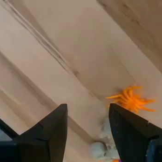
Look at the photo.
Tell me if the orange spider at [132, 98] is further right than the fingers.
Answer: yes
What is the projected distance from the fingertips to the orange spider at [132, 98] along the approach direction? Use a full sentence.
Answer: Measured along the approach axis, the fingertips are short of the orange spider at [132, 98] by 0.5 centimetres.
